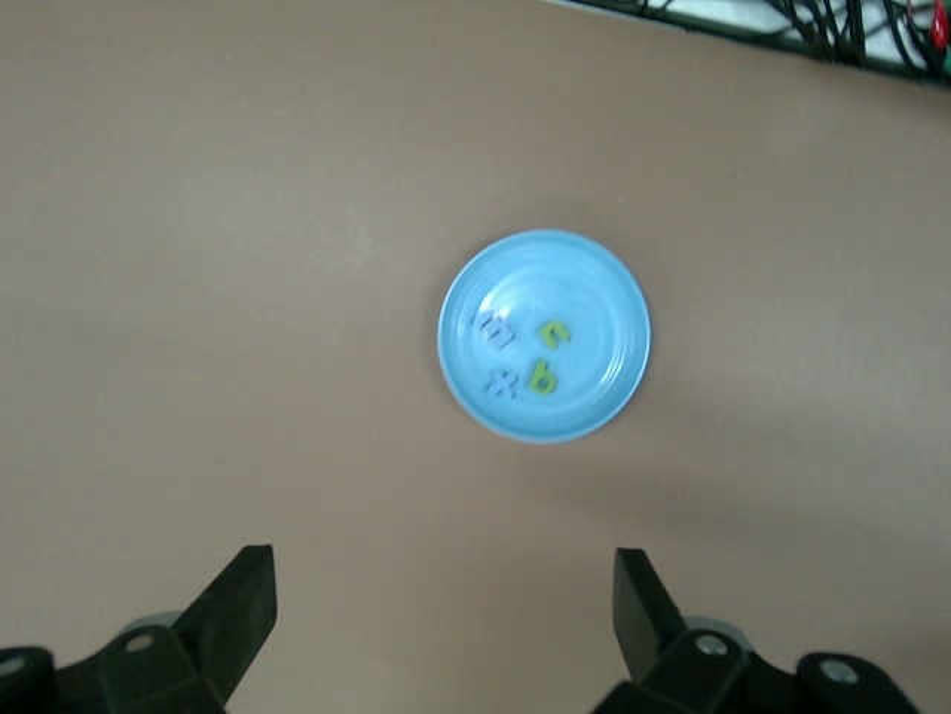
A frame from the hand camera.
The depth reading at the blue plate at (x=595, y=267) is 548 mm.
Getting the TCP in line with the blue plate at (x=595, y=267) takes 119 mm right and 120 mm up.
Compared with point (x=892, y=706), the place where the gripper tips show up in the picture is higher.
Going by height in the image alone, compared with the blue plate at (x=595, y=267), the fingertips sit lower.
